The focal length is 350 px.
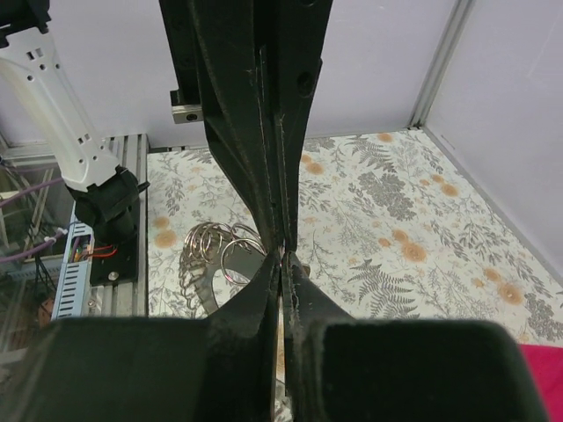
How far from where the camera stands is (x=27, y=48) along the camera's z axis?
0.357m

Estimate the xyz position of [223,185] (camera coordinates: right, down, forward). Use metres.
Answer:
(-0.127, -0.062, 0.714)

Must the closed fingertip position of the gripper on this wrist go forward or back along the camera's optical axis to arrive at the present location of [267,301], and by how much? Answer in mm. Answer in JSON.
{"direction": "back", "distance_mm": 59}

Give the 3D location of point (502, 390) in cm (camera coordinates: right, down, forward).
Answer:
(1.9, 1.5, 3.0)

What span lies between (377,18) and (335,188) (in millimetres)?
385

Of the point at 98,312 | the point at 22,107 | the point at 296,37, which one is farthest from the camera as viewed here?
the point at 22,107

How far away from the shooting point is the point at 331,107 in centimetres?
88.7

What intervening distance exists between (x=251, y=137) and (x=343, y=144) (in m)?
0.733

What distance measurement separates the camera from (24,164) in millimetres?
721

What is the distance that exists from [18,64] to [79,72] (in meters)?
0.373

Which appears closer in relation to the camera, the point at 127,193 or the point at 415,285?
the point at 127,193

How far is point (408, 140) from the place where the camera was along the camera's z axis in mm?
885

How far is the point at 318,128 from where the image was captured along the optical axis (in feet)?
3.046

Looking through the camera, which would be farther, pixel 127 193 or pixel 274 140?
pixel 127 193

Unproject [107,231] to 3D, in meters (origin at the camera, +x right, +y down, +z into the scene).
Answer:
(-0.283, 0.027, 0.548)

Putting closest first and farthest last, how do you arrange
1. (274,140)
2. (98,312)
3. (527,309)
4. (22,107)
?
(274,140) < (98,312) < (527,309) < (22,107)

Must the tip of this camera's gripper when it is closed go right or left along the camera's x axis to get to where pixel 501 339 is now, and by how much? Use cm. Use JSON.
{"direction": "right", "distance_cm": 2.2}

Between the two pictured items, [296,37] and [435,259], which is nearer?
[296,37]

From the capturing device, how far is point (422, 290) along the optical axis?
58.0cm

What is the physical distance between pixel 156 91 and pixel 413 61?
617mm

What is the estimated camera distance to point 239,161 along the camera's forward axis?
0.551 ft

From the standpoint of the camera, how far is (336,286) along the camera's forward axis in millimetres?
571

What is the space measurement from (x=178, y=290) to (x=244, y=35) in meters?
0.485

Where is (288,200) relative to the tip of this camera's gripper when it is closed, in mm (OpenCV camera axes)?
(3, -25, 9)

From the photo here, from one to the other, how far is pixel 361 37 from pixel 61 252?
0.741 meters

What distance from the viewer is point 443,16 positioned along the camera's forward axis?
0.775m

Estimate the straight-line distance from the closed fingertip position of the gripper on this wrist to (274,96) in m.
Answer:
0.068
